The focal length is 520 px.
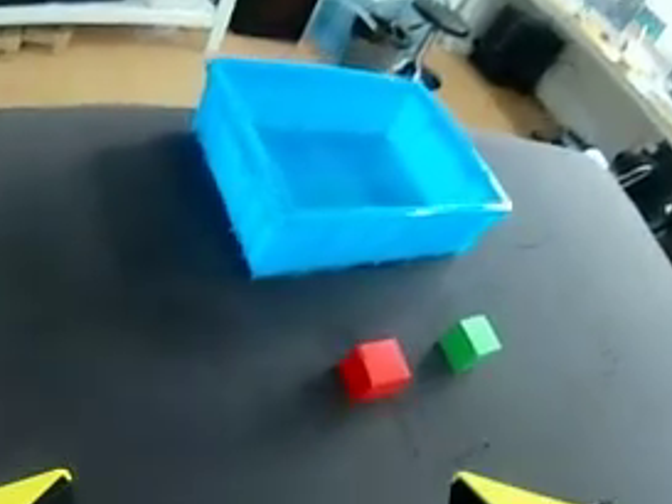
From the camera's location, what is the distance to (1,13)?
50.40 inches

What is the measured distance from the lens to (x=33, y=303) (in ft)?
0.88

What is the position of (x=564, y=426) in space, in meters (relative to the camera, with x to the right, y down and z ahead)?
(0.203, 0.145, 0.401)

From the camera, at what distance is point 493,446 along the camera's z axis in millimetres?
351

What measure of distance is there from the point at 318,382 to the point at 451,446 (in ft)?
0.35

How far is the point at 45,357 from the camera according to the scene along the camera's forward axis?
0.25 m

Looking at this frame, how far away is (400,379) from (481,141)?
0.42 meters

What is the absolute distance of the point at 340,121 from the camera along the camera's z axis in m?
0.49

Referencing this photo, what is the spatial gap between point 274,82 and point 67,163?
0.586 feet

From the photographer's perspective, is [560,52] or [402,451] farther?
[560,52]

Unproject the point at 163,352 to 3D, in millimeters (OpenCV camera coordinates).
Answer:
(-100, 59, 286)

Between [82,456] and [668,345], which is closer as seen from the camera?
[82,456]

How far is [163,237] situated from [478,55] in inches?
115.63

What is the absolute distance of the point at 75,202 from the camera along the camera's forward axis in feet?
1.06

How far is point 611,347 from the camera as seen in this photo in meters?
0.51

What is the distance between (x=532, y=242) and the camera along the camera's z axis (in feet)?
1.81

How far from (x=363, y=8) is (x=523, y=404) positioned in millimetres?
2032

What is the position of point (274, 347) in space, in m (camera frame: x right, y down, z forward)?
(-0.038, 0.061, 0.322)

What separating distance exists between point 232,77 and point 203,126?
4.6cm

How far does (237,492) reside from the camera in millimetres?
252

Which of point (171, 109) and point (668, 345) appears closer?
point (171, 109)

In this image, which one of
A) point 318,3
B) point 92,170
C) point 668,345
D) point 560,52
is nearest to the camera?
point 92,170

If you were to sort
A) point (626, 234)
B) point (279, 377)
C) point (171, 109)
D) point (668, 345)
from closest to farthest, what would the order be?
point (279, 377) < point (171, 109) < point (668, 345) < point (626, 234)
